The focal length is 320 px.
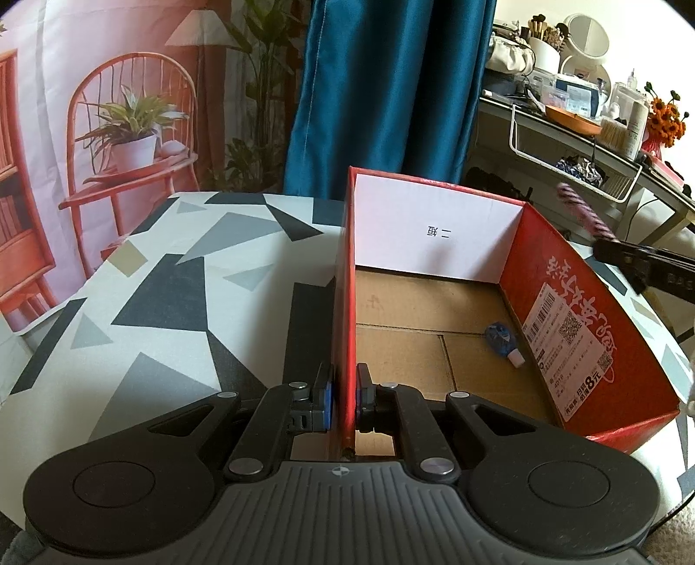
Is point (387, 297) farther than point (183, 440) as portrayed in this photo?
Yes

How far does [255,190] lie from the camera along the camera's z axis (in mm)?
1170

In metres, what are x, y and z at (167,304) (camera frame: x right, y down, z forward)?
(-0.193, 0.012, 0.320)

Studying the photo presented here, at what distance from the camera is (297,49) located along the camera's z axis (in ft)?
3.26

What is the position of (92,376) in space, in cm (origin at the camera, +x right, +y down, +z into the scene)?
(-23.2, 7.7, 22.8)

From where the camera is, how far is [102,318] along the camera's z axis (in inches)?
11.22

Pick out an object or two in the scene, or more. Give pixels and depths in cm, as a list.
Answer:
- red cardboard box (578, 313): 24.5 cm
- blue curtain (382, 95): 46.4 cm
- tube (584, 210): 22.0 cm
- tablecloth (174, 304): 32.1 cm
- small blue bottle (504, 337): 31.6 cm
- cluttered shelf (578, 125): 52.2 cm

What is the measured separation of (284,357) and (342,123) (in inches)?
16.59

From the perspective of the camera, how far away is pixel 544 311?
30.0cm

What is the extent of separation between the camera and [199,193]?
0.56m

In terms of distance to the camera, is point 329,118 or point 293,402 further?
point 329,118

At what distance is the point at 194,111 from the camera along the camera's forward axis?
80.5 cm

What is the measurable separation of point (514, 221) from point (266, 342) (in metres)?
0.33

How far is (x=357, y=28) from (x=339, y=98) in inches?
5.17

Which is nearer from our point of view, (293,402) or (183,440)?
(183,440)

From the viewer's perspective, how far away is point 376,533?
41mm

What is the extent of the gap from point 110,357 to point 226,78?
0.97 m

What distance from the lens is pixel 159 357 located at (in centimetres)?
26.3
